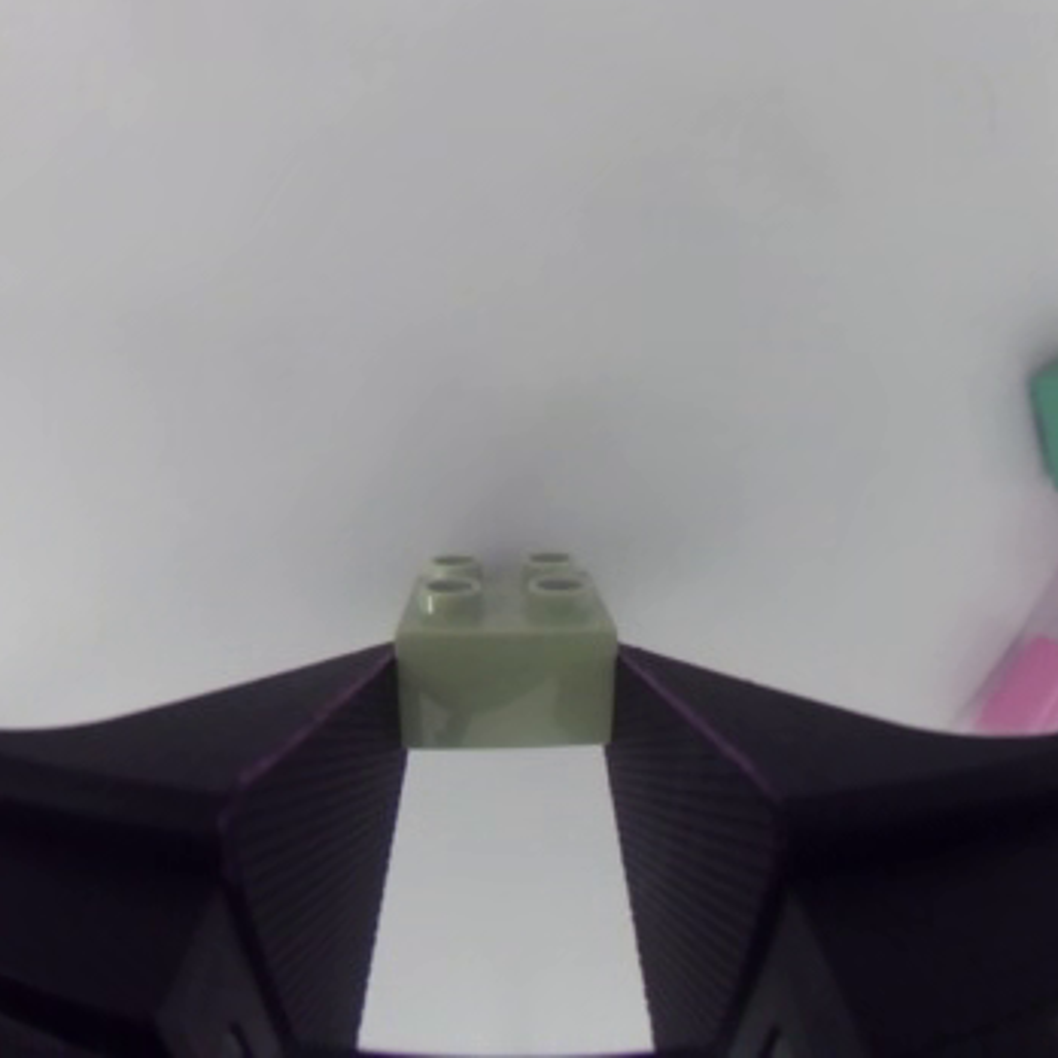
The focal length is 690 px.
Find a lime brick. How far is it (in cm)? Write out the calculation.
Position in the image: (509, 649)
Endpoints: (396, 654), (615, 647)
Apparent size = √((615 - 396)² + (654 - 647)²) = 219 px
Actual size ≈ 3.0 cm
Distance from the camera = focal length × actual size / apparent size = 690 × 3.0 / 219 = 9.5 cm
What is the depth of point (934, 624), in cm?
14.6
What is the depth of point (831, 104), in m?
0.130
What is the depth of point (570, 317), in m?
0.128
